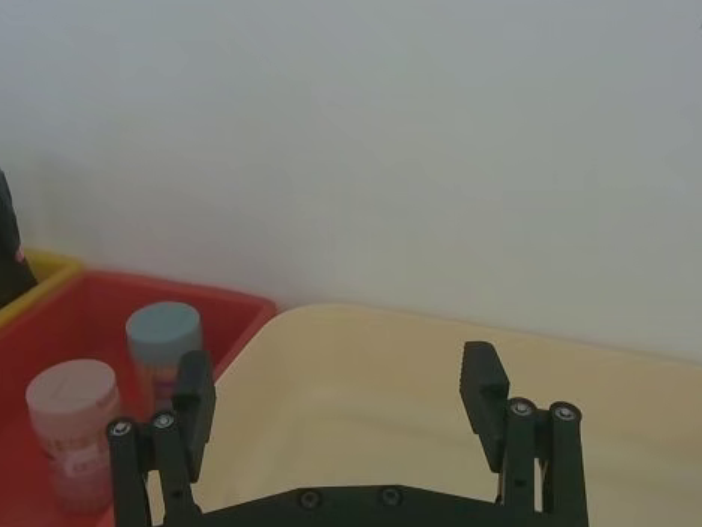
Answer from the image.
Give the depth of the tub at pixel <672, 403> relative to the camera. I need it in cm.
38.6 cm.

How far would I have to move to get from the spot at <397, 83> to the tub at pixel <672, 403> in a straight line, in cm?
26.8 cm.

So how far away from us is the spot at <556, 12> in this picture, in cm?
32.2 cm.

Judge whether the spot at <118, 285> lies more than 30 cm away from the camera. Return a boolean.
True

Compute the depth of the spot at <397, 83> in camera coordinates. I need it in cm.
36.5 cm.

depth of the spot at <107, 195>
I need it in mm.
463 mm.

